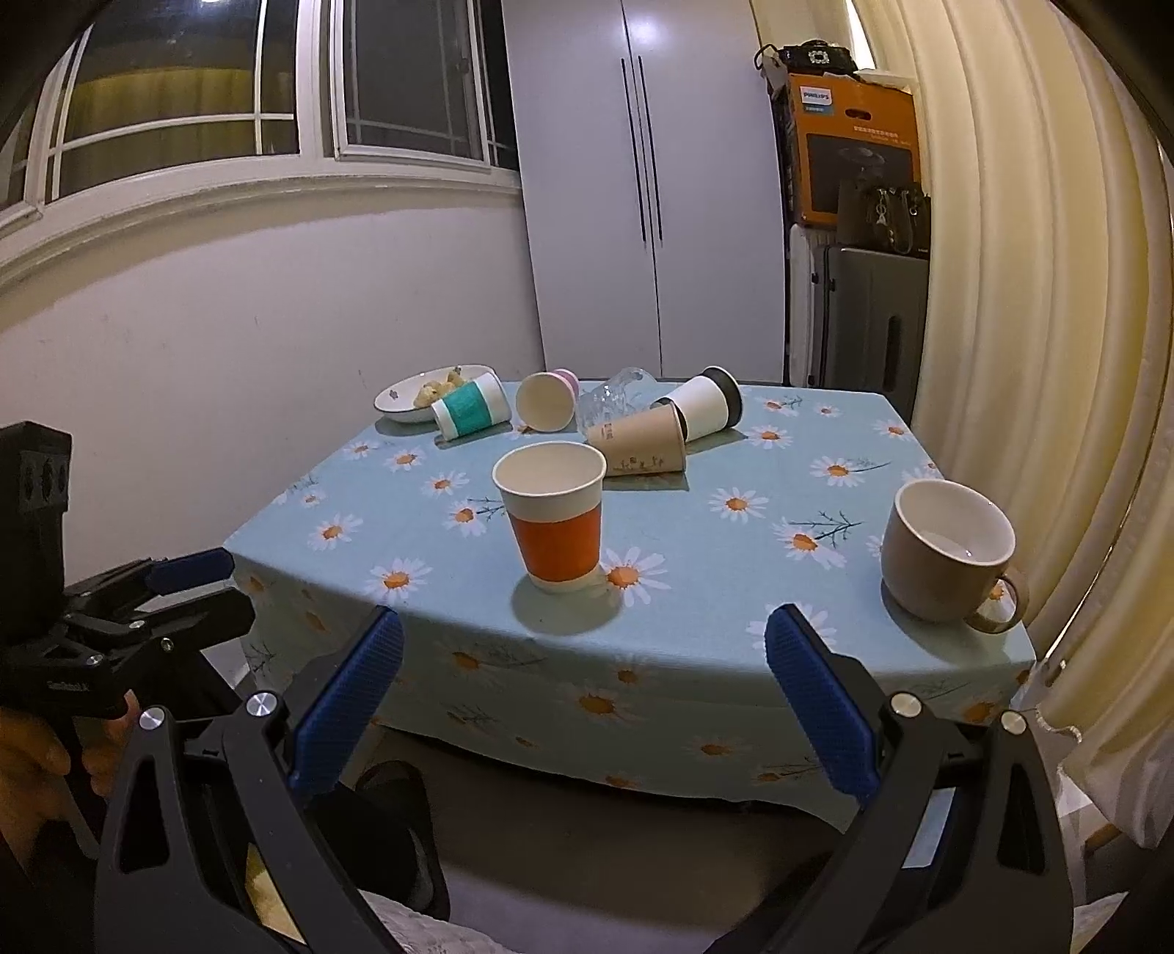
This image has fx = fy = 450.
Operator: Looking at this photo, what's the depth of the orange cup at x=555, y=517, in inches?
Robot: approx. 11.0 in
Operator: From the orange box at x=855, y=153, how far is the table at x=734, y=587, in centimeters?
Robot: approx. 144.6 cm
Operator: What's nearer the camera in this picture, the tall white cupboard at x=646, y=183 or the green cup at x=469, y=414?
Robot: the green cup
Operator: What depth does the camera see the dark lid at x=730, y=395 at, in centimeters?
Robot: approx. 47.7 cm
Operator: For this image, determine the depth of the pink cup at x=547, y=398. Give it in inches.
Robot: approx. 21.6 in
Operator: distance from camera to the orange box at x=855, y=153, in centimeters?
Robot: approx. 89.7 cm
